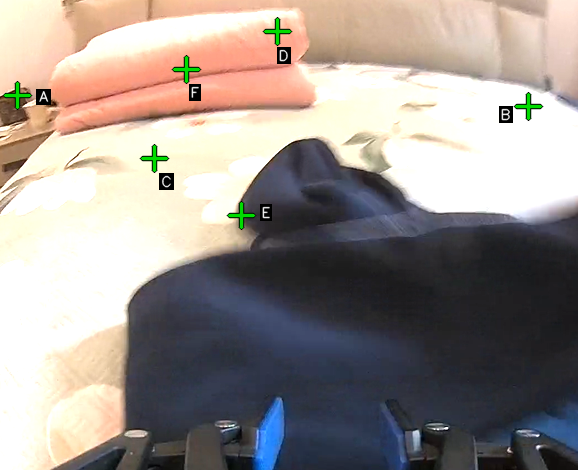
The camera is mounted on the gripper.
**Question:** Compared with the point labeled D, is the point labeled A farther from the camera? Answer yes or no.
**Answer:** yes

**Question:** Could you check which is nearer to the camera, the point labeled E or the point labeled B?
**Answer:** the point labeled E

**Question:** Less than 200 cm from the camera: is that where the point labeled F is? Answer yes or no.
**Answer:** yes

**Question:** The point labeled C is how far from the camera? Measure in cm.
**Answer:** 66.1 cm

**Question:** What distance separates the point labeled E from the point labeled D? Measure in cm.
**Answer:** 57.9 cm

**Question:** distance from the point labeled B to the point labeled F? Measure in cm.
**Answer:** 106.9 cm

